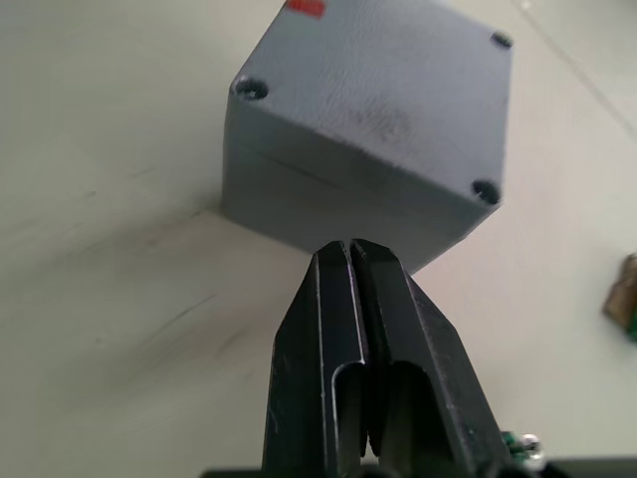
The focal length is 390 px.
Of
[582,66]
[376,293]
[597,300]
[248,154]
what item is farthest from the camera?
[582,66]

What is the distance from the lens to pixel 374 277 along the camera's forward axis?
0.084 meters

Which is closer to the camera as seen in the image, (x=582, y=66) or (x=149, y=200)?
(x=149, y=200)

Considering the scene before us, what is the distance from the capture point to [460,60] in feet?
0.405

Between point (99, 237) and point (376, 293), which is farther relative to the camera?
point (99, 237)

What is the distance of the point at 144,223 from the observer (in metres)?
0.131

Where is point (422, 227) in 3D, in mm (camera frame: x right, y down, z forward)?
(29, -3, 107)

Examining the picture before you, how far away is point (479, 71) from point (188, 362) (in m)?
0.128

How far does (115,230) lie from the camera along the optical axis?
12.8 centimetres

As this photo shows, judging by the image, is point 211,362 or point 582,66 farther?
point 582,66

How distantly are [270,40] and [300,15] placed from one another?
0.016 metres

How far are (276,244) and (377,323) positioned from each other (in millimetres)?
77

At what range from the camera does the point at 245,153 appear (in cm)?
10.4

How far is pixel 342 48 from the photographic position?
0.110m

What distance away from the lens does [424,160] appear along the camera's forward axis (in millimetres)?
97

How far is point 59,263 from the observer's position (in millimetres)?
120

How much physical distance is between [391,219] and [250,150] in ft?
0.140

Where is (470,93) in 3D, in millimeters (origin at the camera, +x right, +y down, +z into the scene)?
(46, -44, 117)

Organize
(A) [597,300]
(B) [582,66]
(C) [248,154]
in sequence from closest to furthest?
1. (C) [248,154]
2. (A) [597,300]
3. (B) [582,66]

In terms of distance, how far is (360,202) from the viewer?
0.107 metres

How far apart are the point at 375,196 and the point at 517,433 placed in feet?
0.314

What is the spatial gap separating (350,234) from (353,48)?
54mm

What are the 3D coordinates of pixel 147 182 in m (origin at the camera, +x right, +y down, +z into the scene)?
(-0.061, -0.019, 0.138)
